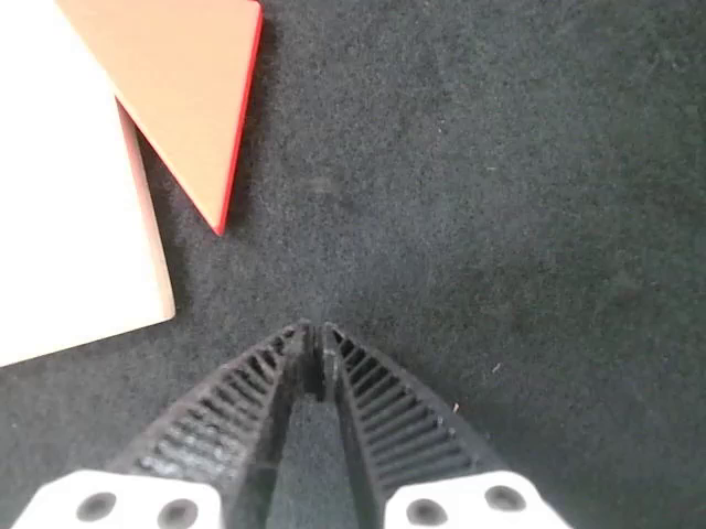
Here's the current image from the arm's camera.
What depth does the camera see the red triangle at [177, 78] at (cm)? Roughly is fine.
The red triangle at [177, 78] sits about 15 cm away.
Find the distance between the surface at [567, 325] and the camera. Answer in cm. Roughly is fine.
Around 14 cm.
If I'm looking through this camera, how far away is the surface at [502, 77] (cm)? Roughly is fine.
I'd say 14 cm.
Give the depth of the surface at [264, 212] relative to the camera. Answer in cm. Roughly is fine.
The camera is 15 cm from the surface at [264, 212].
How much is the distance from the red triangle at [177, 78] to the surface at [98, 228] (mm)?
Around 52 mm.
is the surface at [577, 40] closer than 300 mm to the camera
yes
